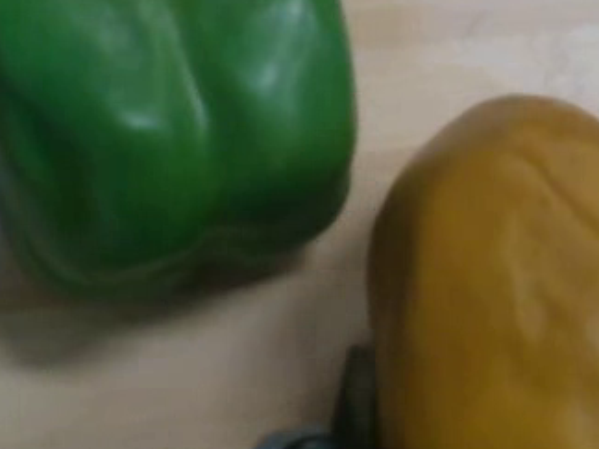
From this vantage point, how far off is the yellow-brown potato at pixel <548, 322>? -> approx. 5.6 inches
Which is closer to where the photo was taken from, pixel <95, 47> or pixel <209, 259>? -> pixel <95, 47>
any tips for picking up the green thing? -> Grip it gently around its sides, since the skin is smooth and the walls can crush.
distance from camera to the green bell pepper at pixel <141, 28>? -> approx. 6.5 inches
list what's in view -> A green bell pepper, a yellow-brown rounded item, a light wood surface and a dark, partly hidden object at the bottom edge.
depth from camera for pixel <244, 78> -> approx. 6.7 inches
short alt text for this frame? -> Close-up of produce on a wooden surface
